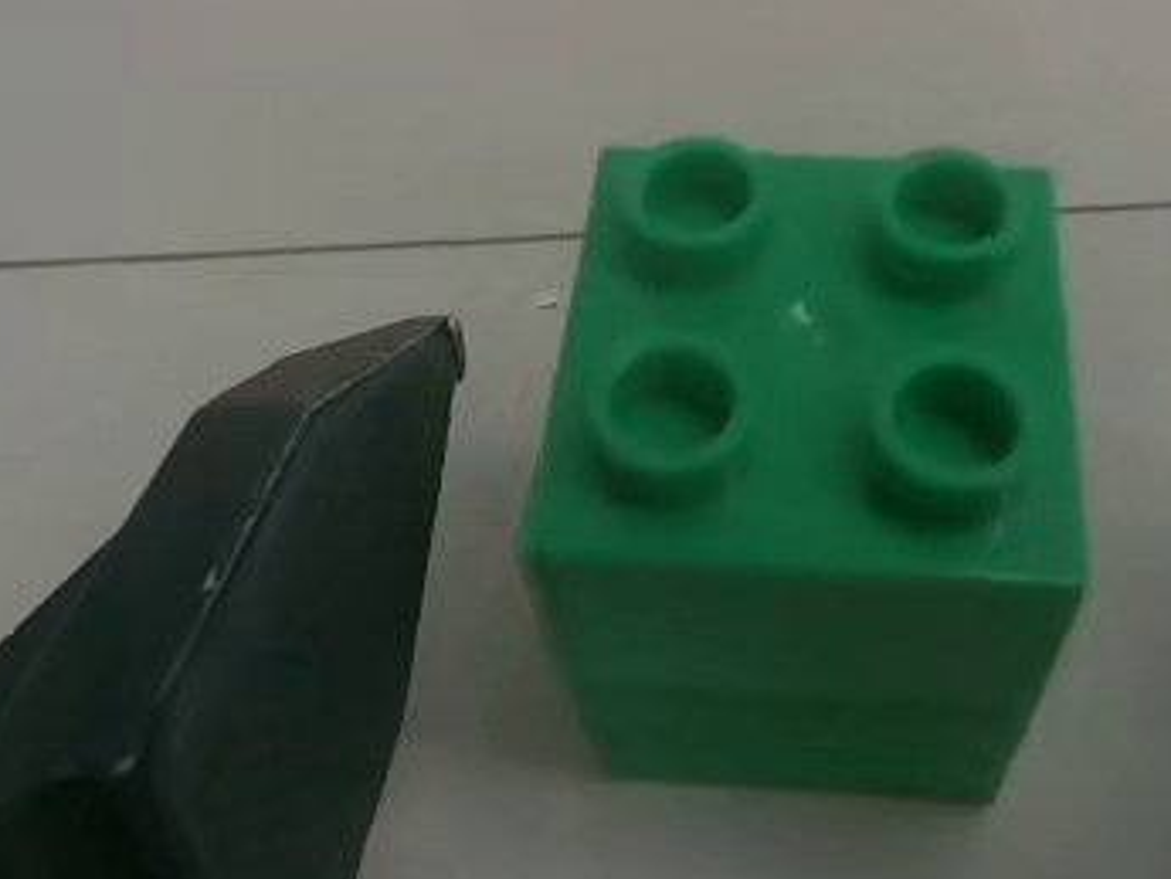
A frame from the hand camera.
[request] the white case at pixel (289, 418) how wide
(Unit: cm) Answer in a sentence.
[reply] No white case in view, so I can't say.
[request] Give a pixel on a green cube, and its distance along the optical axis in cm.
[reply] (819, 463), 7.9 centimeters
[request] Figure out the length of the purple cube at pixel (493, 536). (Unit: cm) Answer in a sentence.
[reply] I can't see the purple cube here.
